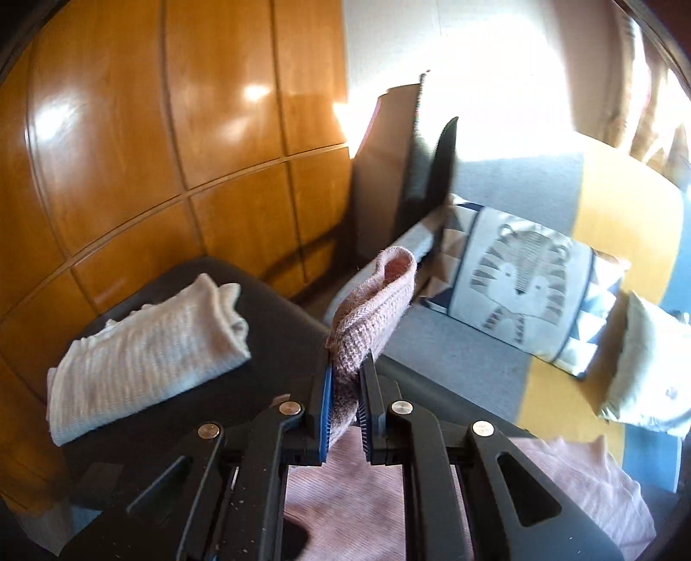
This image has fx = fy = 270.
nearest to cam (the point at x=363, y=133|the point at x=452, y=260)	point at x=452, y=260
depth at the point at x=264, y=130 (centimetres)	74.6
the point at x=143, y=425 distance from lens (centimetres)	27.1
the point at x=394, y=107 z distance from camera (centimetres)	82.4
the point at x=455, y=212 camera depth (centimetres)	62.6
